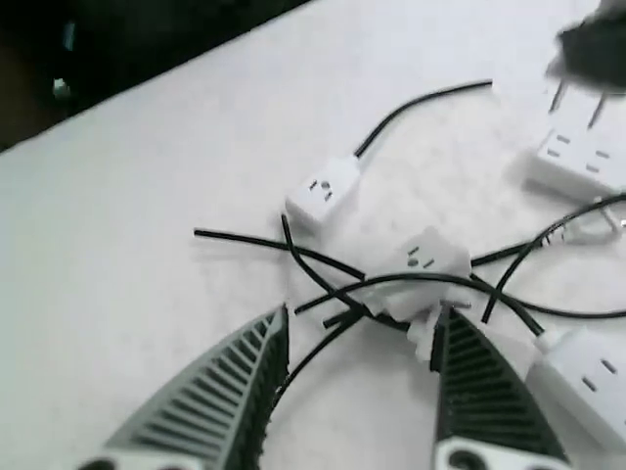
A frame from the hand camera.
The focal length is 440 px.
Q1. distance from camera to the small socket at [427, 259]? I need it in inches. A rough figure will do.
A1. About 9 in

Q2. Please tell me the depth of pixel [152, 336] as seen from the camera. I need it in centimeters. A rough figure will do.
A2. About 29 cm

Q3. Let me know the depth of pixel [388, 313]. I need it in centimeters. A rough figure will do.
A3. About 24 cm

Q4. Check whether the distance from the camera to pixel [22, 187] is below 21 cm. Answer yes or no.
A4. No

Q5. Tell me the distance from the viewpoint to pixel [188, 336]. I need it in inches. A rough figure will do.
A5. About 11 in

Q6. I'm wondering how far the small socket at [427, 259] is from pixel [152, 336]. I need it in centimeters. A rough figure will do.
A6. About 18 cm

